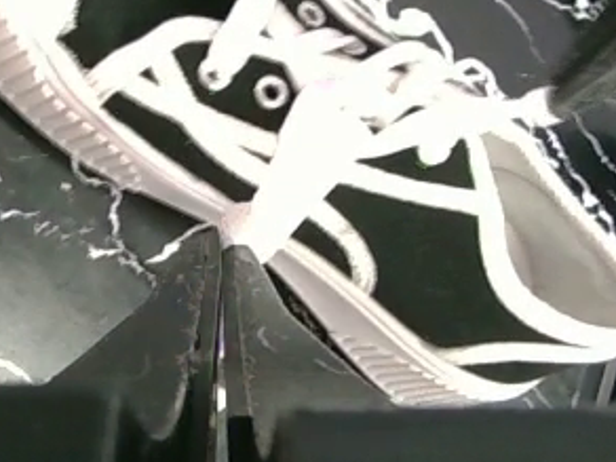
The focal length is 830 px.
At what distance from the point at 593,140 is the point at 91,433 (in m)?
0.43

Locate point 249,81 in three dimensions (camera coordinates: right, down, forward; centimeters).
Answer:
(-1.5, -3.9, 21.0)

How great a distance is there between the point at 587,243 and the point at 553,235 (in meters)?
0.01

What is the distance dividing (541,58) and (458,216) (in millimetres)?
210

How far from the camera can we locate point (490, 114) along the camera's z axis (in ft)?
0.75

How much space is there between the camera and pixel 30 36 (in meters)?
0.19

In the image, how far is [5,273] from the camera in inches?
8.58

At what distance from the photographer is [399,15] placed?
1.107 ft

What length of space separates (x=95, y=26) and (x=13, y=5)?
0.02 m

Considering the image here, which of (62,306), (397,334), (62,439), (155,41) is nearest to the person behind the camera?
(62,439)

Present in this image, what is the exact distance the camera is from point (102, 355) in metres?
0.09

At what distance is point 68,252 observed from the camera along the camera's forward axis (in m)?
0.23

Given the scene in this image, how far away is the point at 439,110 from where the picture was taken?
0.22 m

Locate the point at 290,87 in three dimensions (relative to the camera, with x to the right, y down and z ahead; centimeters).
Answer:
(-0.5, -3.8, 21.4)

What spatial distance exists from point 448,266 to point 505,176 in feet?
0.15

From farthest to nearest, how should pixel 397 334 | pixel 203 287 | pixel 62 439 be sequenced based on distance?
pixel 397 334 → pixel 203 287 → pixel 62 439

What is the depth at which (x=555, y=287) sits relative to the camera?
29.5 centimetres

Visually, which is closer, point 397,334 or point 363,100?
point 363,100

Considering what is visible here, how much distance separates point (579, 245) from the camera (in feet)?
0.90

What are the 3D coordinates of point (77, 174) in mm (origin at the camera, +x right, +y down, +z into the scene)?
(-67, -17, 234)

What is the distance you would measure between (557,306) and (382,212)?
0.333ft

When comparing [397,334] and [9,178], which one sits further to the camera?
[397,334]

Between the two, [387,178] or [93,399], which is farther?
[387,178]
